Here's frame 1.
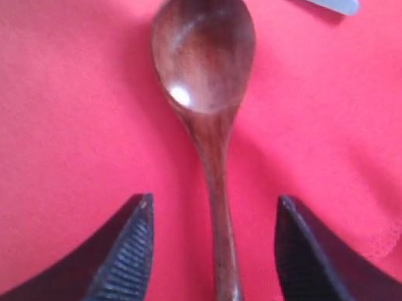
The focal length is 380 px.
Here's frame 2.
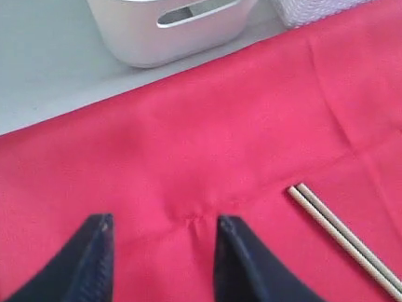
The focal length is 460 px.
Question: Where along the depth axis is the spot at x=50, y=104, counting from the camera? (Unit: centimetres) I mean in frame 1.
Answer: 15.2

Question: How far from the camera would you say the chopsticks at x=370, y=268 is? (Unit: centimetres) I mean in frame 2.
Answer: 42.0

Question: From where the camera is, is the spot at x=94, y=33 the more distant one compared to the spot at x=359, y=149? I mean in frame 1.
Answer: No

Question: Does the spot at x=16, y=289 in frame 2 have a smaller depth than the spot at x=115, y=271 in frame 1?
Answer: No

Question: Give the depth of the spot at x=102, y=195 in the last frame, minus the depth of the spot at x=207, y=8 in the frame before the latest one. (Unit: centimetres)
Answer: 27.4

